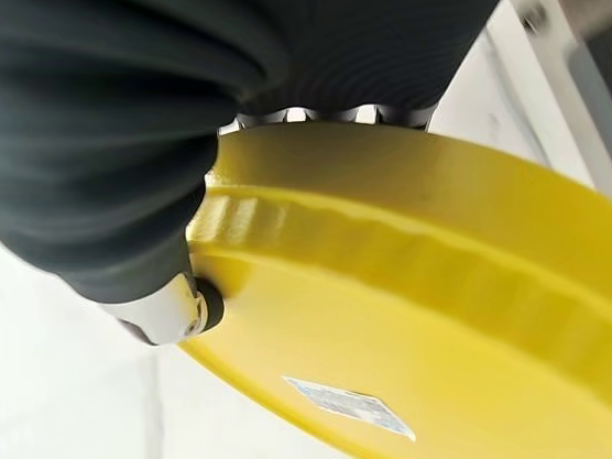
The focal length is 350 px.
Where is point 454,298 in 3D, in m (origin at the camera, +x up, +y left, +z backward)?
(-0.013, -0.028, -0.065)

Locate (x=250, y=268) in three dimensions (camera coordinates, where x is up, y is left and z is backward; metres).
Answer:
(-0.012, 0.017, -0.108)

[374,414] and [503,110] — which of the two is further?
[503,110]

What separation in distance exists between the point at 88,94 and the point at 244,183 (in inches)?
1.89

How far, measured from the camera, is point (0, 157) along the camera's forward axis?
40mm

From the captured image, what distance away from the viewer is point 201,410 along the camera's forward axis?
433 mm

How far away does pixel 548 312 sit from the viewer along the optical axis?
61mm

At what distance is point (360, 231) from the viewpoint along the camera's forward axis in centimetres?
7.3

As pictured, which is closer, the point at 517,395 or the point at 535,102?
the point at 517,395

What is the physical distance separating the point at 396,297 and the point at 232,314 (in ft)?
0.312

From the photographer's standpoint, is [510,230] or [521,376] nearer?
[510,230]

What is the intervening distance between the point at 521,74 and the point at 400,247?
1.540 ft

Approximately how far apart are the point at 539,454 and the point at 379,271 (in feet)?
0.362

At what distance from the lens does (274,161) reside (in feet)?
0.290

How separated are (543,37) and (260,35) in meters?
0.413

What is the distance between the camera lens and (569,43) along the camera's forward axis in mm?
320

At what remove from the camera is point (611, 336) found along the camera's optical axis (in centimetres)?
5.9

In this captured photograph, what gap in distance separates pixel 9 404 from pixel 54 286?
0.585 ft

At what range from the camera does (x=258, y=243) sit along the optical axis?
0.081 m

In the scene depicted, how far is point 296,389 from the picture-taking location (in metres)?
0.188

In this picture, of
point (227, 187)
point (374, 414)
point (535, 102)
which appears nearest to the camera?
point (227, 187)

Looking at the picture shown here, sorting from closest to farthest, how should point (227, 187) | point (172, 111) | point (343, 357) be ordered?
point (172, 111) < point (227, 187) < point (343, 357)

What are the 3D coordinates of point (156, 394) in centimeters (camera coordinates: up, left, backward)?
(-22.0, 19.8, -44.1)
